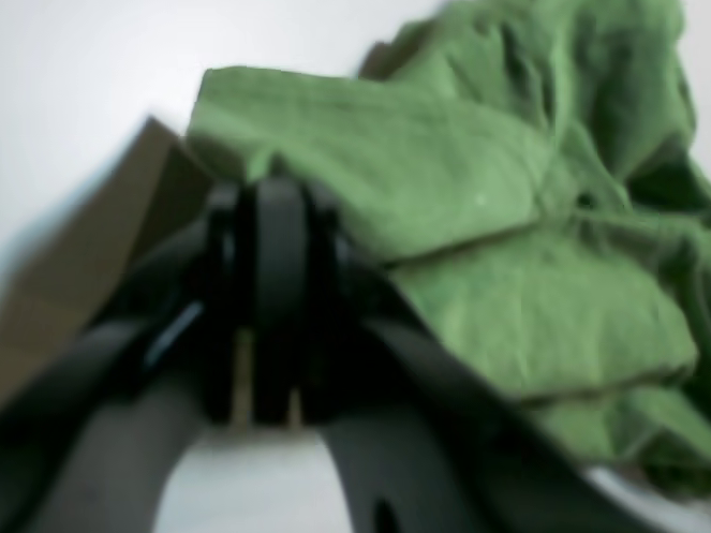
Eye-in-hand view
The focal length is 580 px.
> Guess how far the spot at (10, 76) is from the lens.
15.3 cm
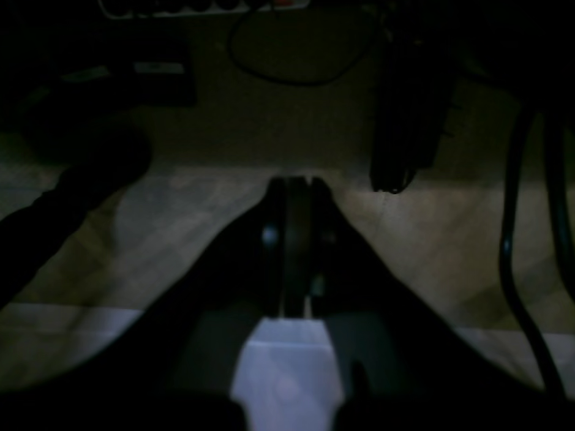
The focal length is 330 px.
> Guess how far the spot at (225, 48) is from the lens.
58.7 cm
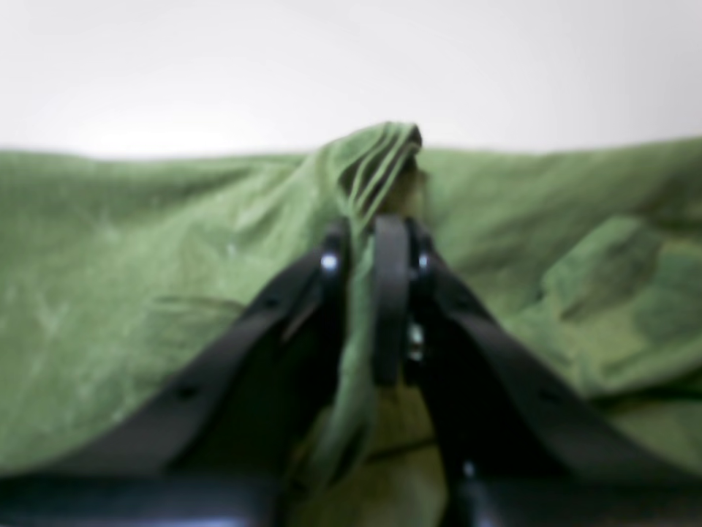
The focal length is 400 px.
> Guess how far the spot at (387, 332) is from the lens.
9.9 cm
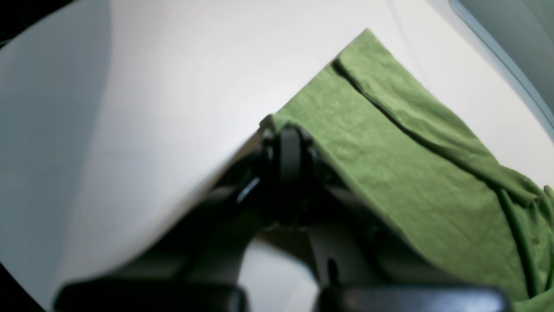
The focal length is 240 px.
> Guess how far the spot at (25, 269) is from the lens.
13.6 cm
